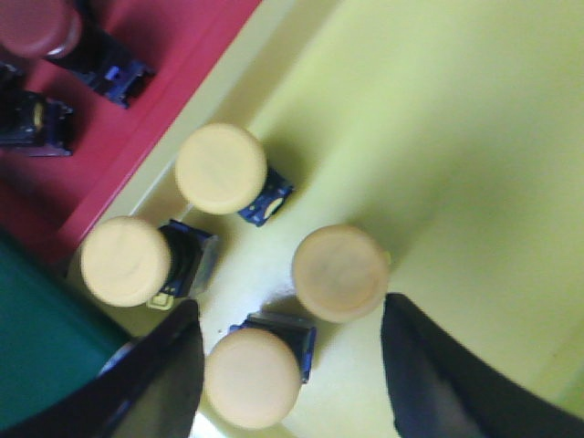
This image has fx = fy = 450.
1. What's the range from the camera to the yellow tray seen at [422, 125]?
9.5 inches
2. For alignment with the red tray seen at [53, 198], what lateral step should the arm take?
left by 5.7 inches
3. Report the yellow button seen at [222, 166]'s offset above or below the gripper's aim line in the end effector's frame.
up by 0.9 inches
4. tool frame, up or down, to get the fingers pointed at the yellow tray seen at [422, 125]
up
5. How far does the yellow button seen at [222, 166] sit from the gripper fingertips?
3.4 inches
